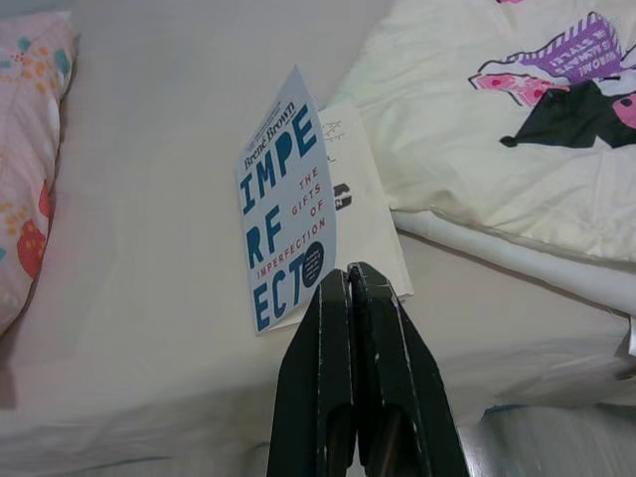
Input: Ranking the spot at pixel (x=393, y=375) and the spot at pixel (x=22, y=420) by distance from the camera, which comes out farther?
Output: the spot at pixel (x=22, y=420)
Input: I need to know: is the spot at pixel (x=114, y=316) over 24 centimetres from the camera? (Y/N)
Output: Y
Input: Is the spot at pixel (x=212, y=306) or the spot at pixel (x=310, y=97) the nearer one?
Output: the spot at pixel (x=310, y=97)
Input: how far away is the spot at pixel (x=194, y=289) from the camera in this shot
I need it in cm.
Output: 43.1 centimetres
